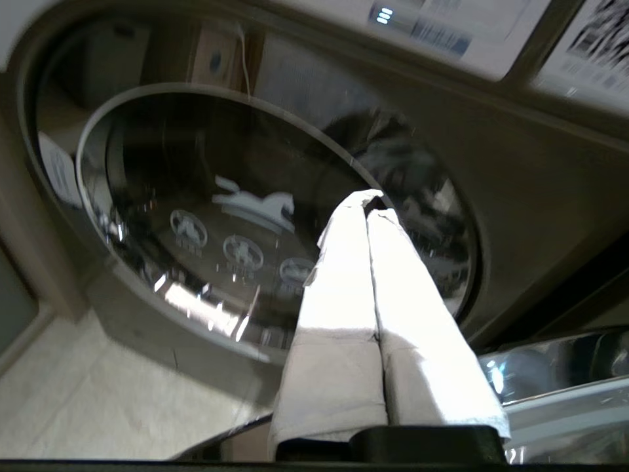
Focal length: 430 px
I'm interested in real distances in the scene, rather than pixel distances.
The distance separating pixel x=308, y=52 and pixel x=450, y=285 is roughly 29.2 centimetres.
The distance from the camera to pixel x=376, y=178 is 38.0 centimetres.
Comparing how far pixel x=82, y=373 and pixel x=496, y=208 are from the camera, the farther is pixel x=82, y=373.
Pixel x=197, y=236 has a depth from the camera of 53.9 centimetres.
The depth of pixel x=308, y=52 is 29.7 centimetres.
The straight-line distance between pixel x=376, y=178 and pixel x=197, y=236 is 26.2 centimetres.
